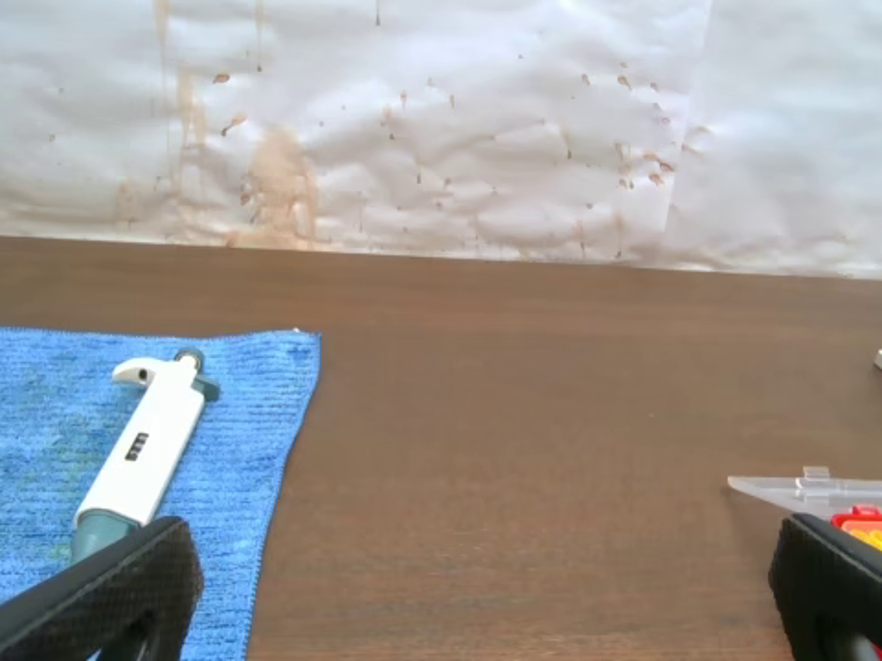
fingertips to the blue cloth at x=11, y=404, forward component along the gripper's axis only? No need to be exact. 22 cm from the fingertips.
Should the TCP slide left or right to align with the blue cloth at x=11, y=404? Left for the blue cloth at x=11, y=404.
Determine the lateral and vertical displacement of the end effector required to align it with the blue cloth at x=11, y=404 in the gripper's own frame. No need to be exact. Move 30 cm left and 13 cm down.
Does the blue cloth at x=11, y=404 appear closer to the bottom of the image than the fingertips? No.
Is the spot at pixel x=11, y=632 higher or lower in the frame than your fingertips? In the frame, the spot at pixel x=11, y=632 appears lower than the fingertips.
